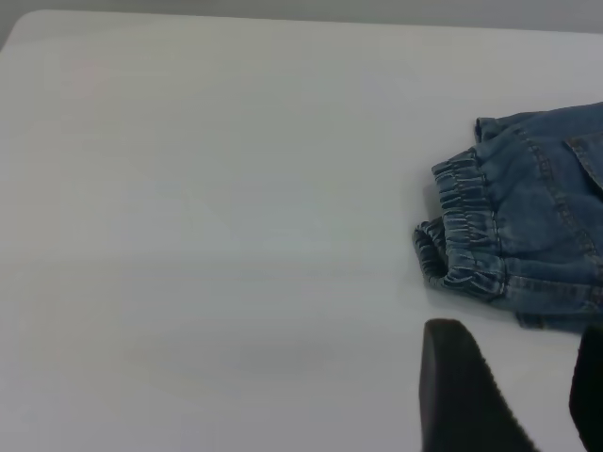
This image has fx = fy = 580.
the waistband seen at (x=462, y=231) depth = 19.1 in
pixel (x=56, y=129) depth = 22.6 in
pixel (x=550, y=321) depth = 18.7 in
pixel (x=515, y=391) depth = 17.4 in
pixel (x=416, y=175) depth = 22.3 in
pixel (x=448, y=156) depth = 22.9 in
